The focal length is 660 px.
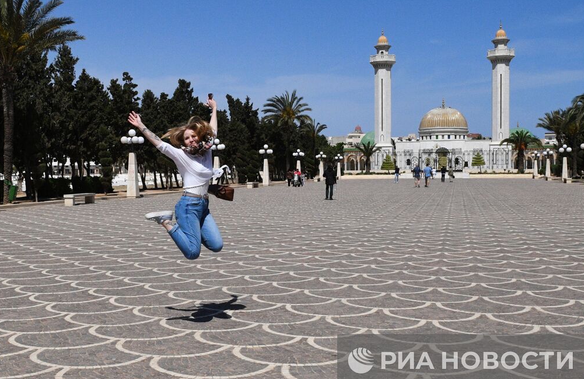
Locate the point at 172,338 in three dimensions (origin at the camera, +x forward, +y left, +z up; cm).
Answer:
(480, 85, -107)

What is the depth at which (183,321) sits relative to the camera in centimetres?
534

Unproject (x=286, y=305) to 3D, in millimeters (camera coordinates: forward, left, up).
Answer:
(5894, 45, -1027)

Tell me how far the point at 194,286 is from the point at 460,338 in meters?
3.23

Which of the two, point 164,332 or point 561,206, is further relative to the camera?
point 561,206

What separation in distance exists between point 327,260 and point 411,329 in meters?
3.93

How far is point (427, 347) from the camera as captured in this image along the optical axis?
4.36 meters

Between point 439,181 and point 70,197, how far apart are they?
43660mm

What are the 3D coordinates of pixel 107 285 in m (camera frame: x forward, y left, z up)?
(7.12, 1.94, -1.01)

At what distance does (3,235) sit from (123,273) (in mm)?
6150

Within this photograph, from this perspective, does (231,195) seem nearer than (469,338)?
No

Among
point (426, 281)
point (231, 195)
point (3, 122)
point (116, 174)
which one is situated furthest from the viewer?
point (116, 174)

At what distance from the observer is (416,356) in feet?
13.6

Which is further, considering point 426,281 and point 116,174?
point 116,174

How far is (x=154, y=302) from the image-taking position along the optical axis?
6.14 metres

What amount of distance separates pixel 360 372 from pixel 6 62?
23.5 meters

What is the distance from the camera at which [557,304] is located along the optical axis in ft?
18.4

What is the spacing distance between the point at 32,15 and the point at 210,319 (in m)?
22.5

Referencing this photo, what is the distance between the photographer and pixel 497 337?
456 centimetres

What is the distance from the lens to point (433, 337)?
4590mm

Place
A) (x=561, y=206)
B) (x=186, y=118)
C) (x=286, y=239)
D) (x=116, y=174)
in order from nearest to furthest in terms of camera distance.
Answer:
(x=286, y=239)
(x=561, y=206)
(x=186, y=118)
(x=116, y=174)

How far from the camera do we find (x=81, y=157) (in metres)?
37.0

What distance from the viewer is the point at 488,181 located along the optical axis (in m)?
57.3
